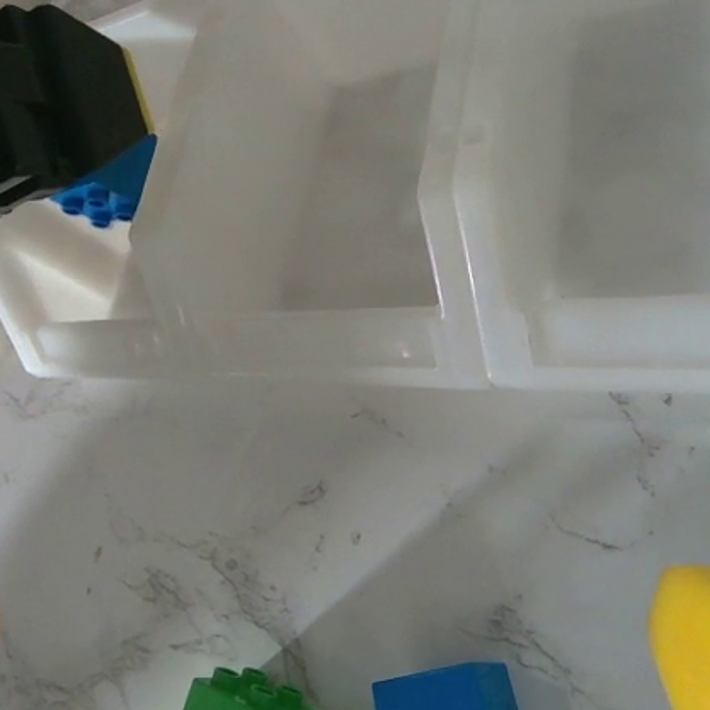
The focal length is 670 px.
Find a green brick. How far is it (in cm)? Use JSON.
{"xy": [234, 707], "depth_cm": 21.1}
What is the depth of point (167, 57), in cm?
34.9
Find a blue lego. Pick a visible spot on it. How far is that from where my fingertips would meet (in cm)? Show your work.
Where the fingertips would meet: at (322, 597), depth ≈ 9.3 cm
Blue lego: at (463, 704), depth ≈ 17.8 cm
Ahead = object depth - fingertip depth = 17.8 - 9.3 = 8.5 cm
Right of the fingertips ≈ 3.8 cm
Down from the fingertips ≈ 6.1 cm
Total distance = √(ahead² + right² + down²) = √(8.5² + 3.8² + 6.1²) = 11.1 cm
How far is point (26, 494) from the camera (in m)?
0.354
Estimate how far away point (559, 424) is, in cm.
22.4
